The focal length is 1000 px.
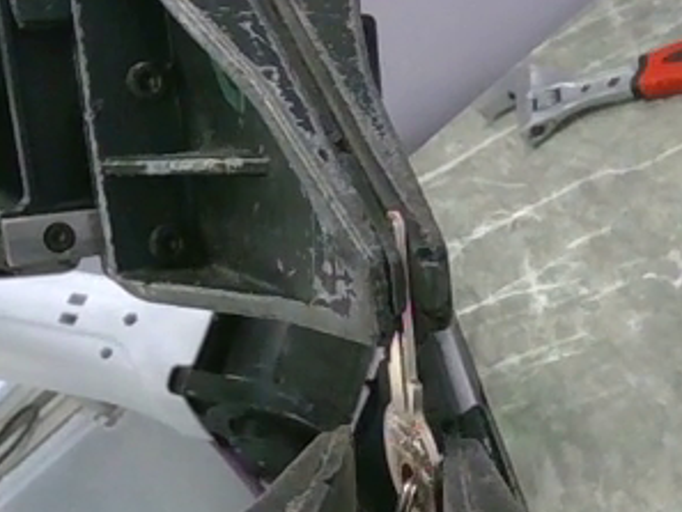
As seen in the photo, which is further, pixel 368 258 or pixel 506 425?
pixel 506 425

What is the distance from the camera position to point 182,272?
0.193 m

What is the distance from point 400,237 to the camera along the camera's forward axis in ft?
0.460

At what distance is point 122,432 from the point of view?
30.92 inches

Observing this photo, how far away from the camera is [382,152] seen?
0.147 metres

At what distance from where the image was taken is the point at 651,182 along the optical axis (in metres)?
0.531

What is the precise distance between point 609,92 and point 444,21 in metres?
0.152

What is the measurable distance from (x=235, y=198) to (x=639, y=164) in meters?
0.412

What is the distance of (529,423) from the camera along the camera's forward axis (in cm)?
49.4

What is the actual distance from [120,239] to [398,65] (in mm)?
536

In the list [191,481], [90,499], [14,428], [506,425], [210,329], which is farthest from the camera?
[14,428]

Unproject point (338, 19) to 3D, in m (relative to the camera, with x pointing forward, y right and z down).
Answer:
(0.165, 0.000, -0.038)

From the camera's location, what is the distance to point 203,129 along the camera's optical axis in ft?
0.618

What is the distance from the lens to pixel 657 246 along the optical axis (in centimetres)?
50.1

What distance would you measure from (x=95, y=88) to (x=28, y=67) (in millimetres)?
20

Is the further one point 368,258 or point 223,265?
point 223,265

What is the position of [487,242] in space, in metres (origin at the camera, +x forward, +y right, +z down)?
(0.601, 0.090, -0.008)

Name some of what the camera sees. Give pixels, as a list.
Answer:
- key (405, 407)
